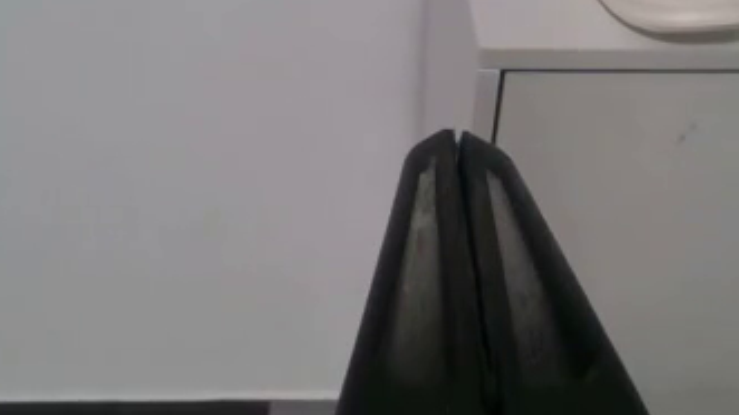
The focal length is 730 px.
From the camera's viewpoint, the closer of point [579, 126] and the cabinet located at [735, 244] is point [579, 126].
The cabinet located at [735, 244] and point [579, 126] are 107 millimetres apart.
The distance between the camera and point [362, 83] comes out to 536 millimetres.
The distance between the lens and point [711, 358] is 372 millimetres.
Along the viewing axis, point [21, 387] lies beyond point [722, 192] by 490 millimetres.
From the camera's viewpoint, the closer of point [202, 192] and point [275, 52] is point [275, 52].
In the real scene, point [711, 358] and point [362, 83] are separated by 297 millimetres, point to point.
